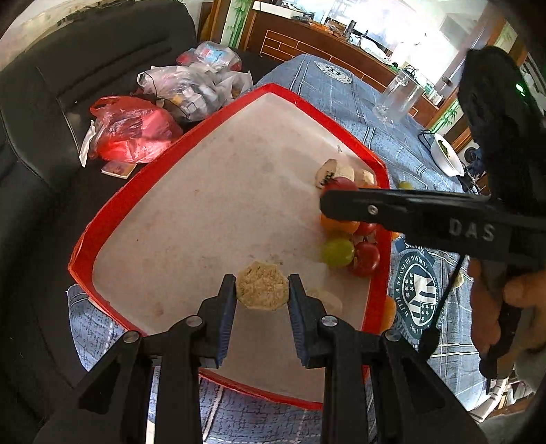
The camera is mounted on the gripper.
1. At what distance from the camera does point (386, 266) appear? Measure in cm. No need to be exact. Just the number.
17
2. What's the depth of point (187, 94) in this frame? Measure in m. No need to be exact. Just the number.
0.58
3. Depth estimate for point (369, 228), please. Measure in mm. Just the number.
193
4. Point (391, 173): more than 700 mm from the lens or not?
no
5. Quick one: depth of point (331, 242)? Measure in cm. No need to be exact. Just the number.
18
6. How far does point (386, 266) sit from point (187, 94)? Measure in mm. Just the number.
733
